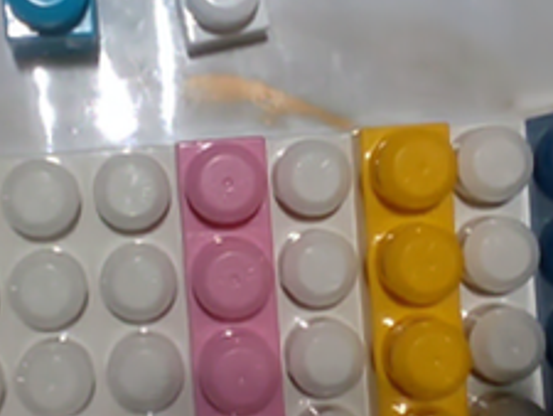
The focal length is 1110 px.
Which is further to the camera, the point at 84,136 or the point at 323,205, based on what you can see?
the point at 84,136

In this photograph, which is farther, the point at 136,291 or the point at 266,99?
the point at 266,99

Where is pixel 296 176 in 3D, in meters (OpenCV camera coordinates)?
(0.007, -0.011, 0.389)

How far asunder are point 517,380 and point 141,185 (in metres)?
0.150

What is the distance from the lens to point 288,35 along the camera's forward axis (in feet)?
1.401

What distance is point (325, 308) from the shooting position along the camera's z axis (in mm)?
401

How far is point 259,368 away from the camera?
0.384 meters

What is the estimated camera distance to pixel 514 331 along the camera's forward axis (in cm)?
40.0

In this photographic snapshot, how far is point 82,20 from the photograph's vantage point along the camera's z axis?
38.0cm

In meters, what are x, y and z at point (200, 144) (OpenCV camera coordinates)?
(-0.026, -0.022, 0.384)

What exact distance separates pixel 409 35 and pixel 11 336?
18.8 centimetres

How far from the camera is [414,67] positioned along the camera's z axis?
43.3 cm

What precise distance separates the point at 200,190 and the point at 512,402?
0.136 metres

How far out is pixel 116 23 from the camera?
1.376 ft

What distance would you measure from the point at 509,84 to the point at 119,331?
17.7cm

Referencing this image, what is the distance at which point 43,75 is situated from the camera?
41.6 cm

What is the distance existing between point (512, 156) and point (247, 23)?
0.105 metres

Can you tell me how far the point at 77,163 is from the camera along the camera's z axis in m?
0.391

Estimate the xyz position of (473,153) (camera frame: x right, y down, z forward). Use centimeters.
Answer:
(6.9, -1.9, 39.7)

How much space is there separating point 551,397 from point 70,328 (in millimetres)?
174

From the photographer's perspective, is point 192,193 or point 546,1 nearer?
point 192,193
